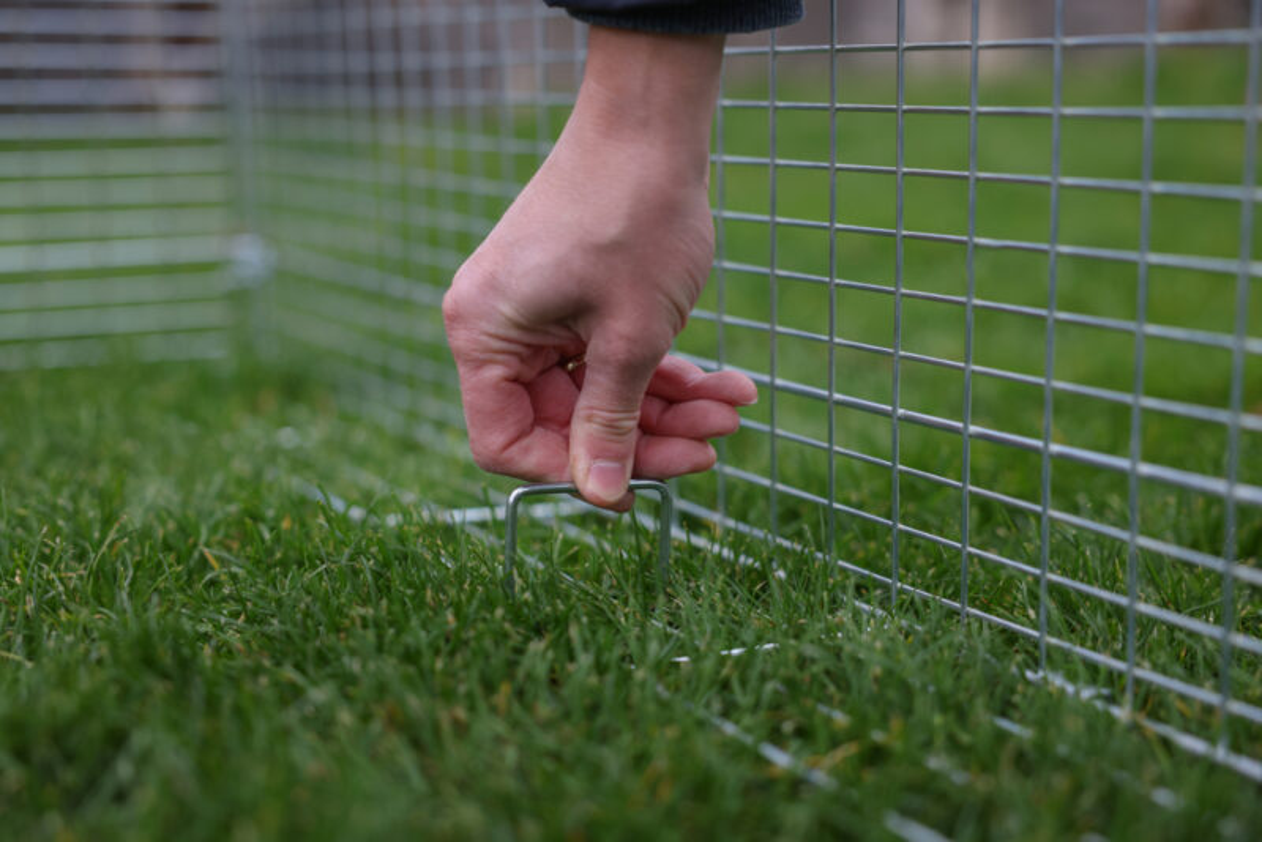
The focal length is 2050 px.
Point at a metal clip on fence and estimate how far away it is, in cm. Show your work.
Location: (574, 492)
Edge pixels: (504, 525), (672, 516)
Size in the image = √((672 - 504)² + (525 - 516)²) = 168 px
Actual size ≈ 6.0 cm
Distance = focal length × actual size / size in the image = 2050 × 6.0 / 168 = 73.2 cm
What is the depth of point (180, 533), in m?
0.849
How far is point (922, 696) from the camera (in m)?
0.653
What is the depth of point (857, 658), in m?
0.689
